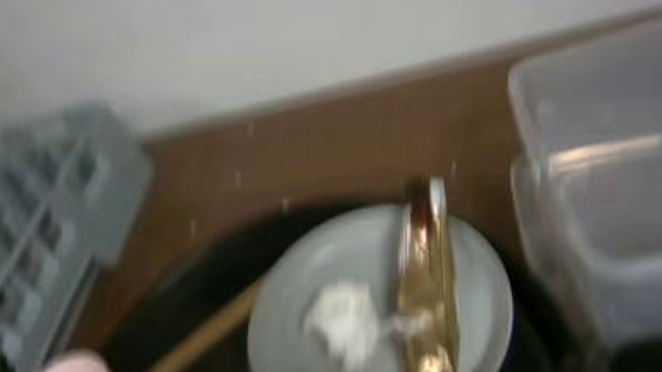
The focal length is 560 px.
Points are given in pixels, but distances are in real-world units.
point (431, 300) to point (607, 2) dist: 14.9in.
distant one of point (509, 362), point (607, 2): Point (607, 2).
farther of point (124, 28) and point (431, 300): Point (124, 28).
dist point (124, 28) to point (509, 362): 20.6in.
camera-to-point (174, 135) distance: 27.7in.
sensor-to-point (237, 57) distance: 25.2in.
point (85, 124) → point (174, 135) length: 4.5in.
